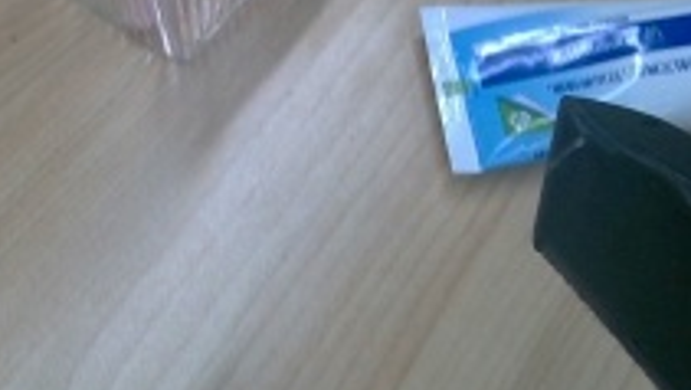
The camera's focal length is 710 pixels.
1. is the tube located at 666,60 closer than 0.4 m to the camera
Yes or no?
yes
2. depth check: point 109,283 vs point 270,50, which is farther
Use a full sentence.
Checking point 109,283 against point 270,50, the farther from the camera turns out to be point 270,50.
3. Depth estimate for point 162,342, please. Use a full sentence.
From the lens, point 162,342 is about 0.198 m away.
